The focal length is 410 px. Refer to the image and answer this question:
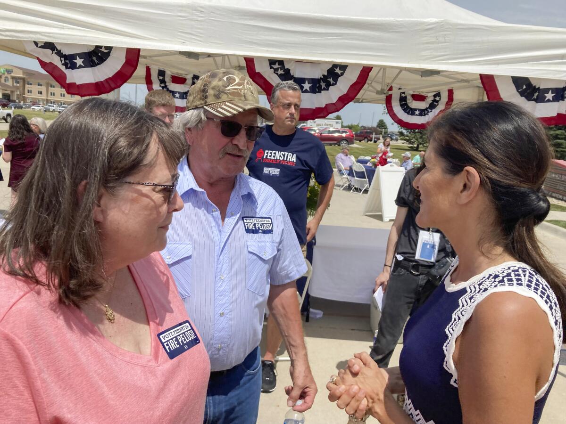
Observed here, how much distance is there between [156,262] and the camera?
55.1 inches

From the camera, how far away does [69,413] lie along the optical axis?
0.85 meters

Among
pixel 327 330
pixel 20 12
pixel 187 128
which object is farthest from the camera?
pixel 327 330

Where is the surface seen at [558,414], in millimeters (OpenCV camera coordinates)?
(2161, 1595, 3193)

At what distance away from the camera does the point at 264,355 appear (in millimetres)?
3475

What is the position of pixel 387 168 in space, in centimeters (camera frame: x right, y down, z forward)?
(263, -110, 1023)

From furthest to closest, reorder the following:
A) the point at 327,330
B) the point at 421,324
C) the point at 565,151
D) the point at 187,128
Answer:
the point at 565,151, the point at 327,330, the point at 187,128, the point at 421,324

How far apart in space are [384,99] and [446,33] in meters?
6.01

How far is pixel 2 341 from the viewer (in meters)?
0.79

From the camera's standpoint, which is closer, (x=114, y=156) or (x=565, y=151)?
(x=114, y=156)

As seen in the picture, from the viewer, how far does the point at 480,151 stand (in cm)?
114

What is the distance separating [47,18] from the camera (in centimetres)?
318

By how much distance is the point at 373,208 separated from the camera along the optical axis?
35.2 feet

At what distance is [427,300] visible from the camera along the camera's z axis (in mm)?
1373

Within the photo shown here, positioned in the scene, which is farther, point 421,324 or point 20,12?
point 20,12

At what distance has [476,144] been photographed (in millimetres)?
1147

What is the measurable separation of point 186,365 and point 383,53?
3.04m

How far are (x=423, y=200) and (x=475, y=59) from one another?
8.63 ft

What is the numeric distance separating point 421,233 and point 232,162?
1712 mm

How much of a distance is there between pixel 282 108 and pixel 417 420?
2.88m

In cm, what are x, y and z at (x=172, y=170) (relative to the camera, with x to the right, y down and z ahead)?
(-31, -12, 113)

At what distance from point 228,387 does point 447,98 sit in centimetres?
743
